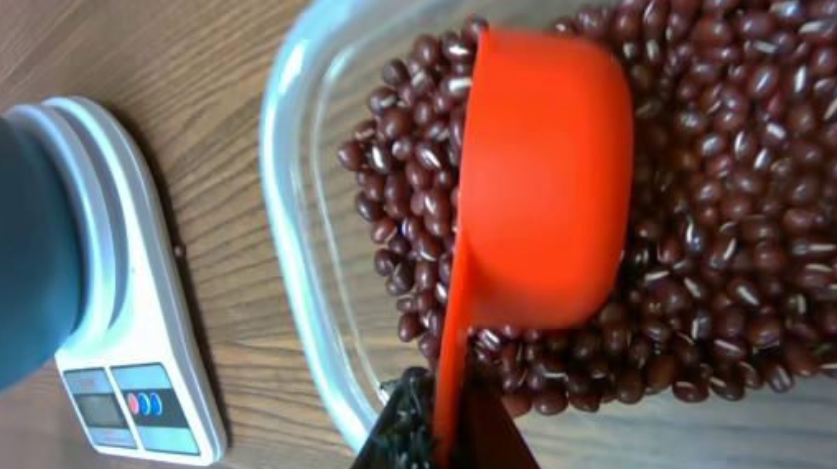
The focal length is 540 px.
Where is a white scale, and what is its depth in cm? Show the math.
Pixel: (127, 357)
Edge pixels: (56, 99), (158, 460)
Size in the image = √((158 − 56)² + (460 − 99)²) = 375 px
Physical size ≈ 21.4 cm
Depth = focal length × physical size ÷ size in the image = 540 × 21.4 ÷ 375 = 30.8 cm
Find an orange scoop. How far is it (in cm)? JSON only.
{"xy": [546, 165], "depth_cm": 9.5}
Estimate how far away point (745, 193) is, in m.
0.116
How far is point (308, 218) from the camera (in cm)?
12.7
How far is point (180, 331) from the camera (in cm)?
27.9
